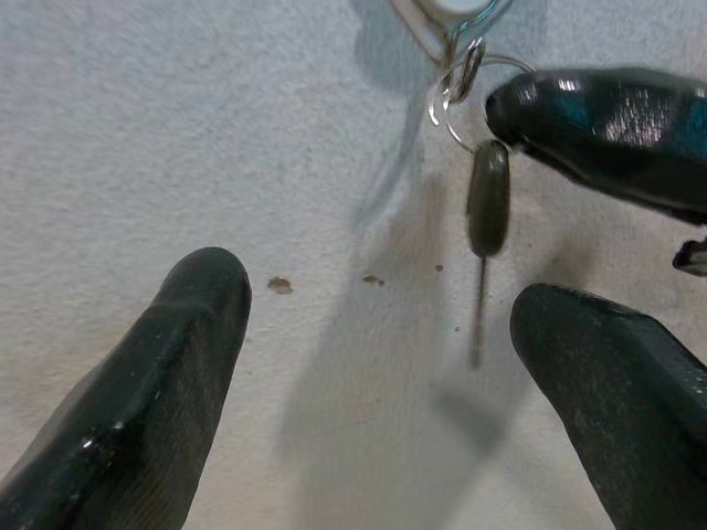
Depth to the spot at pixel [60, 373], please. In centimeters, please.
About 15.8 centimeters

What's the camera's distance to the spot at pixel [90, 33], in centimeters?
About 11.5 centimeters

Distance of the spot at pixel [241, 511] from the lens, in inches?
About 8.6 inches

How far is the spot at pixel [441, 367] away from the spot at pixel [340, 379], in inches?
About 1.9 inches

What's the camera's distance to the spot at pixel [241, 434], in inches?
About 7.7 inches

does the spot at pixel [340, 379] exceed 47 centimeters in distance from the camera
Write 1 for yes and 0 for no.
0

